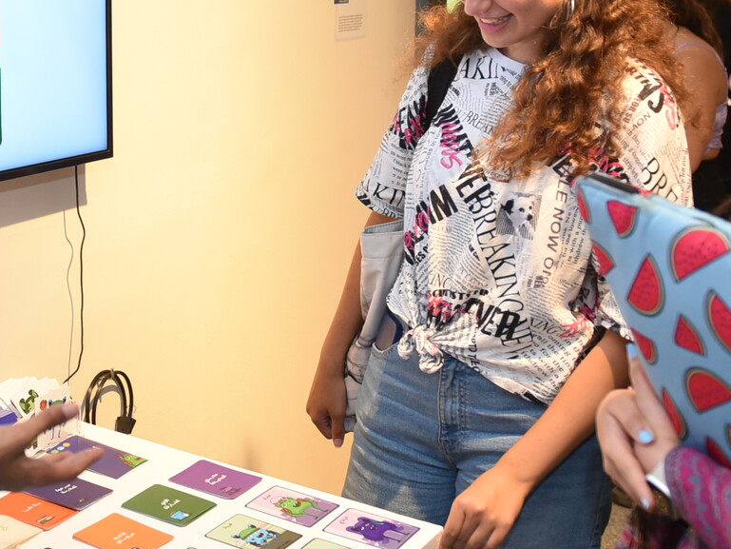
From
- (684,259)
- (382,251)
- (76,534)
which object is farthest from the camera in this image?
(382,251)

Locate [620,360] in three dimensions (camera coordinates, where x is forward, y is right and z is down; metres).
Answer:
(1.65, 0.33, 0.11)

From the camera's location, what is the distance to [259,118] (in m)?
2.53

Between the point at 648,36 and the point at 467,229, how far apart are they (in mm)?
374

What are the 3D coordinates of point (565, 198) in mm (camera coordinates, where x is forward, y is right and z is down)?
(1608, 262, -106)

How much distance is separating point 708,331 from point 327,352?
1022 millimetres

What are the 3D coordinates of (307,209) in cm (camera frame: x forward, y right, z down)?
(281, -15, -16)

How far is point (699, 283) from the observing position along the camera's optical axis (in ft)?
3.20

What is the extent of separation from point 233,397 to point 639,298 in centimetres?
168

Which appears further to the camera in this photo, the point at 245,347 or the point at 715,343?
the point at 245,347

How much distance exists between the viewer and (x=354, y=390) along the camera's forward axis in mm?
1931

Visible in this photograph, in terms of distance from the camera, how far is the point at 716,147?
3117mm

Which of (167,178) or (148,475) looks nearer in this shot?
(148,475)

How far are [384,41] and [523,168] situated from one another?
1.53m

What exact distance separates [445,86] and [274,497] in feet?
2.19

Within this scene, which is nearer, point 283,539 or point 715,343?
point 715,343

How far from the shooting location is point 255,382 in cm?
270

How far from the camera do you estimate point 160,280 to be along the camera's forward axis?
7.48ft

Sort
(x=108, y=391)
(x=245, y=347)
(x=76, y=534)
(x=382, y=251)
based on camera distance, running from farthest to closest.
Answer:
1. (x=245, y=347)
2. (x=108, y=391)
3. (x=382, y=251)
4. (x=76, y=534)

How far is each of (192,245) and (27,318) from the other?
0.51m

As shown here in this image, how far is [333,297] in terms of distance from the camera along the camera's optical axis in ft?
9.84

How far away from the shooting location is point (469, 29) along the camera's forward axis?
178cm

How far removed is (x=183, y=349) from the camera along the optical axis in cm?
239
